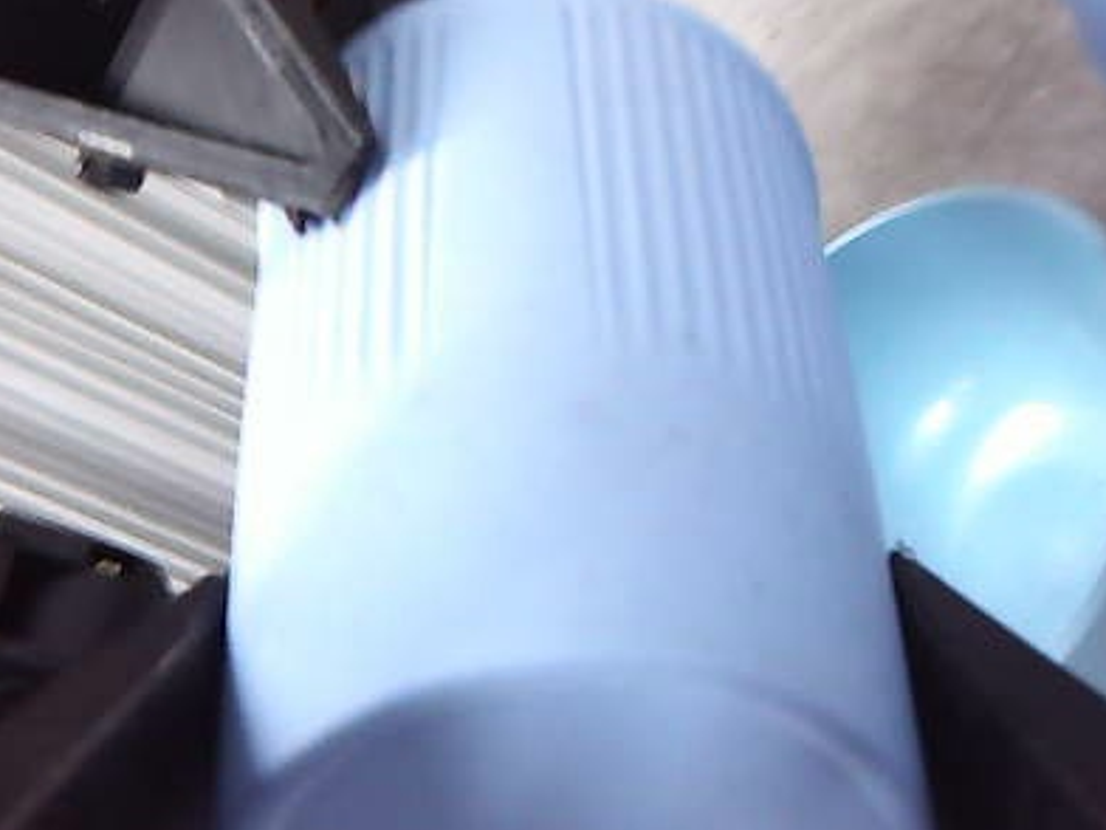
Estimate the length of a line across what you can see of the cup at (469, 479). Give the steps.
Physical size ≈ 5.4 cm
Edge pixels: (238, 479), (870, 479)
Size in pixels = 870 - 238 = 632 px
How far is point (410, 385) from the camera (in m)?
0.10
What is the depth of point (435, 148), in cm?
12.0
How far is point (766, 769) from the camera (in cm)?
8.9
